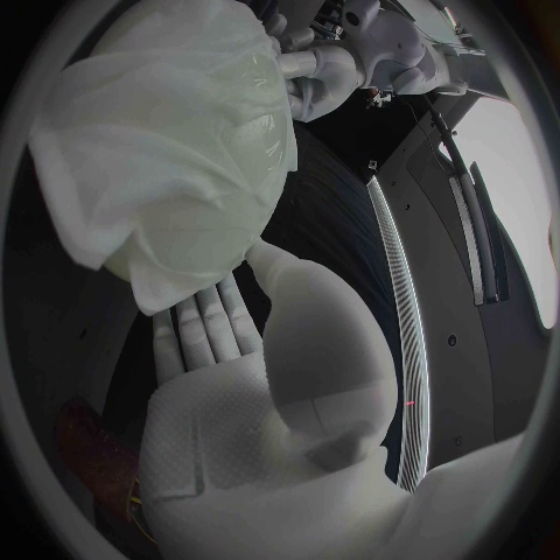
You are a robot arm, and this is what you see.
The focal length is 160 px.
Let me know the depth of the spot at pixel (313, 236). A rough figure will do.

1.1 m.

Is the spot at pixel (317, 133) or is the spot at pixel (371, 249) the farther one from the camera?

The spot at pixel (317, 133).

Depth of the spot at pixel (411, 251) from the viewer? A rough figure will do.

1.3 m.

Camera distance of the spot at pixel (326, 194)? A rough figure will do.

1.4 m.

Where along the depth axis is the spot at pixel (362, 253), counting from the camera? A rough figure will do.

1.3 m.

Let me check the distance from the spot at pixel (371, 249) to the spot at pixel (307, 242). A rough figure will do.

0.9 m.

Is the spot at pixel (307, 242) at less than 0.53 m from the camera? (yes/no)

No.

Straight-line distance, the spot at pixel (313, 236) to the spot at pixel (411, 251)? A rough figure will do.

1.2 m.

